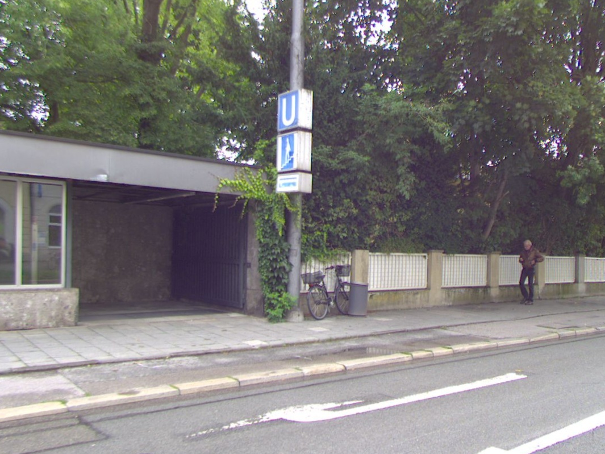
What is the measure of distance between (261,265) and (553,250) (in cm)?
1233

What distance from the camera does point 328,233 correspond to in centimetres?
1270

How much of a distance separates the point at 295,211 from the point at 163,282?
16.9 feet

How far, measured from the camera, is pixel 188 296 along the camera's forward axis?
13963 millimetres

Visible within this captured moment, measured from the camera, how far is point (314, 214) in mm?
12703

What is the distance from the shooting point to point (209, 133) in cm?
1378

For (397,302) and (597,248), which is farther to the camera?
(597,248)

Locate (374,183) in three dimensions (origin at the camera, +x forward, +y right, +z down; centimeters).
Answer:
(1324, 170, -99)

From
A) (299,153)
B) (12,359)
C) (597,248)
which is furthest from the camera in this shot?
(597,248)

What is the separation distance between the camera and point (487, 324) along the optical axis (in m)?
12.1

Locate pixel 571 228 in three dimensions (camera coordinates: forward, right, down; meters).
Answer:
(19.77, 9.67, 0.03)

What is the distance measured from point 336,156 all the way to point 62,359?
7.21 m

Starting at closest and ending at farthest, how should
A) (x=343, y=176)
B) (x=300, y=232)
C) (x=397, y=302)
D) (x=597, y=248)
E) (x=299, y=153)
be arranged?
(x=299, y=153) → (x=300, y=232) → (x=343, y=176) → (x=397, y=302) → (x=597, y=248)

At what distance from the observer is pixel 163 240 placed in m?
15.0

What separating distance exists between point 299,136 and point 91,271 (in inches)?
256

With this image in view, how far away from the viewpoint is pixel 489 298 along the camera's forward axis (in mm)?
16499

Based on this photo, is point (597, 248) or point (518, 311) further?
point (597, 248)

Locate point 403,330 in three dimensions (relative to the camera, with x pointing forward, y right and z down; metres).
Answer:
(10.82, 1.96, 1.95)

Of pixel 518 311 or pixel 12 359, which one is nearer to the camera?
pixel 12 359

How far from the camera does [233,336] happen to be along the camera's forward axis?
9501mm

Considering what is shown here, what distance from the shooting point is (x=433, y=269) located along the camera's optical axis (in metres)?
15.0

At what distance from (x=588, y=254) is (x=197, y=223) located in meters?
14.6

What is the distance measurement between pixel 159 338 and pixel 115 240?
5.82 metres
